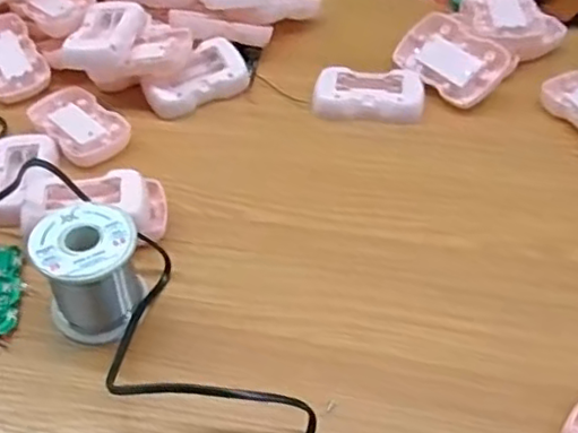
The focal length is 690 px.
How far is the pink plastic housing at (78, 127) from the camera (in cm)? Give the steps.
Edge pixels: (51, 92), (113, 157)
Real size ≈ 7.3 cm
Apparent size = √((113 − 51)² + (157 − 92)²) = 90 px
Distance = focal length × real size ÷ apparent size = 690 × 7.3 ÷ 90 = 56.0 cm
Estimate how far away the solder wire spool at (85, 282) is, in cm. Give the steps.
Edge pixels: (85, 201), (85, 345)
Real size ≈ 8.8 cm
Apparent size = 345 − 201 = 144 px
Distance = focal length × real size ÷ apparent size = 690 × 8.8 ÷ 144 = 42.2 cm
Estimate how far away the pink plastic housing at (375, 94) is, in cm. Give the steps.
Edge pixels: (312, 93), (425, 97)
Real size ≈ 9.2 cm
Apparent size = √((425 − 312)² + (97 − 93)²) = 113 px
Distance = focal length × real size ÷ apparent size = 690 × 9.2 ÷ 113 = 56.2 cm
